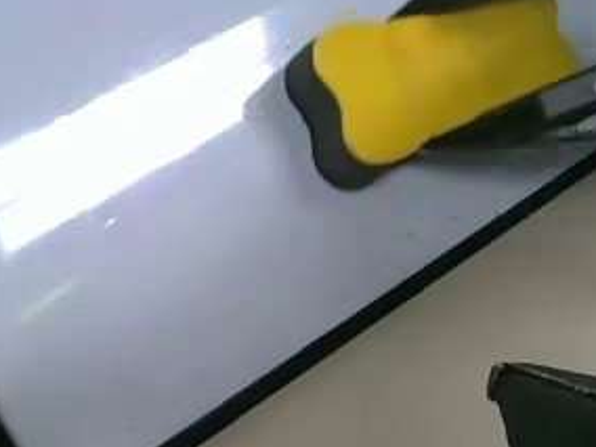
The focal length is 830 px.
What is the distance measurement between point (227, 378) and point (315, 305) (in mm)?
27

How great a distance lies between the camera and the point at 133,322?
16.0 centimetres

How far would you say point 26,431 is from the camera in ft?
0.471

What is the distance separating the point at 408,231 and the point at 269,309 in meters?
0.041

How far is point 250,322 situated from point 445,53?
0.072m

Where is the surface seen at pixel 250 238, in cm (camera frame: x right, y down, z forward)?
(-1.0, 0.3, 17.8)

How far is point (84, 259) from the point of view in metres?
0.159

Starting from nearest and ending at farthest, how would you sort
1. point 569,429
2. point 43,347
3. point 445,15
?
1. point 569,429
2. point 43,347
3. point 445,15

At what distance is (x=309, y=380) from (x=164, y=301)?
0.047 metres

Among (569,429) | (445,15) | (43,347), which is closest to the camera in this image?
(569,429)

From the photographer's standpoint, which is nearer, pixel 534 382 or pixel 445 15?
pixel 534 382

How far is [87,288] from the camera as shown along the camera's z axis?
0.157 meters

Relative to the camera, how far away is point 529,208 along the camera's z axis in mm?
218

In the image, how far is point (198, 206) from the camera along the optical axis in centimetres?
17.4

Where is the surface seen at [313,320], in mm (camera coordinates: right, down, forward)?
(3, 21, 180)

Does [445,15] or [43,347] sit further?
[445,15]

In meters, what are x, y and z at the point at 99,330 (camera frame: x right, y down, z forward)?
(-0.038, 0.021, 0.156)

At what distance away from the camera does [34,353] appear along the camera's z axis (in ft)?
0.489

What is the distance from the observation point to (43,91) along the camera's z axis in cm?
16.2

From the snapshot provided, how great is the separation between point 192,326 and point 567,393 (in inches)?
3.49

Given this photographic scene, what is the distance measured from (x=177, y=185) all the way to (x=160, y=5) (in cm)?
3.9

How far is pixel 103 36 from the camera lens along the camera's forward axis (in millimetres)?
172

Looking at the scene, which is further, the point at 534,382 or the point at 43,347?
the point at 43,347
